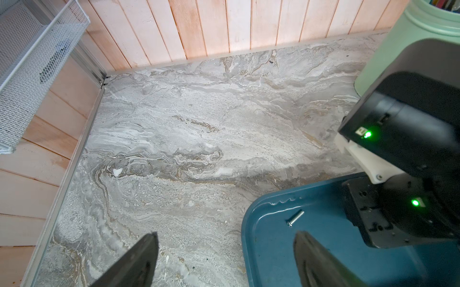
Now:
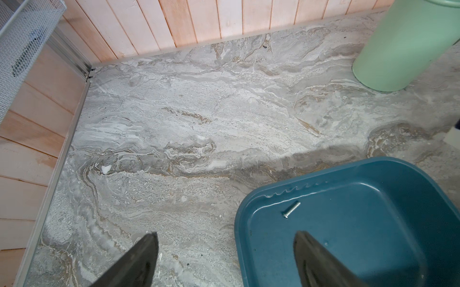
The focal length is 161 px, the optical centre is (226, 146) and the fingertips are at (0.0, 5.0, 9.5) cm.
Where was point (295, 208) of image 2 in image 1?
[299, 216]
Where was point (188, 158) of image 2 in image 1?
[196, 165]
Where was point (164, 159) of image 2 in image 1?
[173, 165]
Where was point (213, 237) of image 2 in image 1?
[218, 242]
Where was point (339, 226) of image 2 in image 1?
[341, 235]
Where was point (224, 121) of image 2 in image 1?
[231, 130]
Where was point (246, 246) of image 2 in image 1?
[250, 251]
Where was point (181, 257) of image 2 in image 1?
[187, 260]
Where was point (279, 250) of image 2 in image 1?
[283, 256]
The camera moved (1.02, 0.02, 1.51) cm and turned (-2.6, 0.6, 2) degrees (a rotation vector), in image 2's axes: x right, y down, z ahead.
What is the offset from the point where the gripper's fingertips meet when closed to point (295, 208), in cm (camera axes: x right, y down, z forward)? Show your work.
In image 1: (299, 216)
Lens distortion: small
With the camera's turn undone = (299, 216) rotated by (2.6, -0.6, -2) degrees = (298, 205)
Shift in x = 298 - 295 = 3 px, too small to triangulate
Estimated depth ≈ 24.9 cm
Right of the camera ≈ 10.7 cm
Down from the camera ≈ 8.9 cm
Offset = (right, down, depth) - fingertips = (10.7, 8.9, 24.9) - (0.0, 5.0, 9.5) = (10.7, 3.9, 15.4) cm
Between the fingers? no
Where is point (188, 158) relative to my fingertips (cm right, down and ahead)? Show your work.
In image 1: (196, 165)
Lens distortion: small
With the camera's turn undone = (196, 165) rotated by (2.6, -0.6, -2) degrees = (195, 159)
Shift in x = 195 - 188 = 7 px, too small to triangulate
Estimated depth ≈ 30.8 cm
Right of the camera ≈ -7.2 cm
Down from the camera ≈ 2.1 cm
Offset = (right, down, depth) - fingertips = (-7.2, 2.1, 30.8) - (0.0, 5.0, 9.5) = (-7.2, -2.9, 21.3) cm
Between the fingers? no
